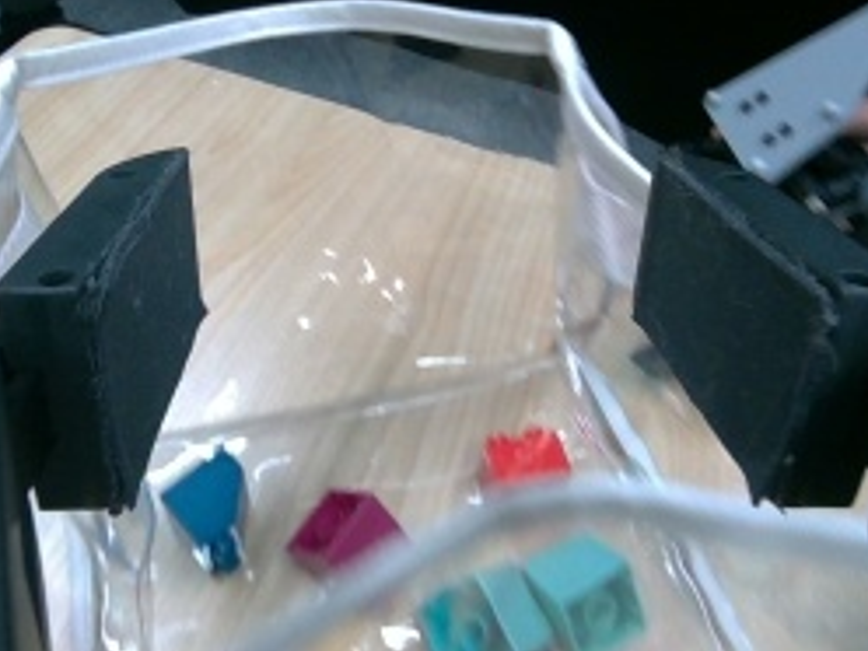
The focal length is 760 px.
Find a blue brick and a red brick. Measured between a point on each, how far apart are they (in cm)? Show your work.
Blue brick: at (208, 495), depth ~ 29.4 cm
Red brick: at (526, 456), depth ~ 30.9 cm
Difference across the image ~ 12.7 cm
Depth difference = 30.9 - 29.4 = 1.5 cm
Total distance = sqrt(difference across the image**2 + depth difference**2) = sqrt(12.7**2 + 1.5**2) = 12.8 cm
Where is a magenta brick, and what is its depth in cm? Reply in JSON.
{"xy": [344, 530], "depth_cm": 28.8}
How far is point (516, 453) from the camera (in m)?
0.31
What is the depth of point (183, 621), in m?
0.29
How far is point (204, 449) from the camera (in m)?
0.34
